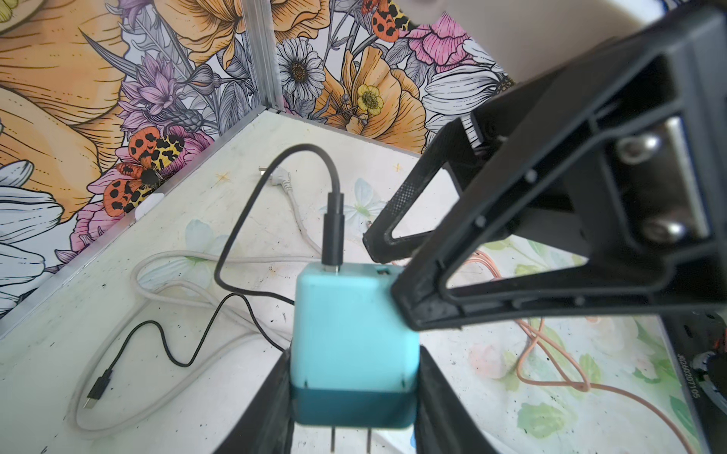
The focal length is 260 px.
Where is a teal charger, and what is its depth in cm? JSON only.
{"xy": [354, 349], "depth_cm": 7.8}
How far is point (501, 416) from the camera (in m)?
0.258
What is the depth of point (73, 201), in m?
0.327
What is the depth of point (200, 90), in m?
0.450
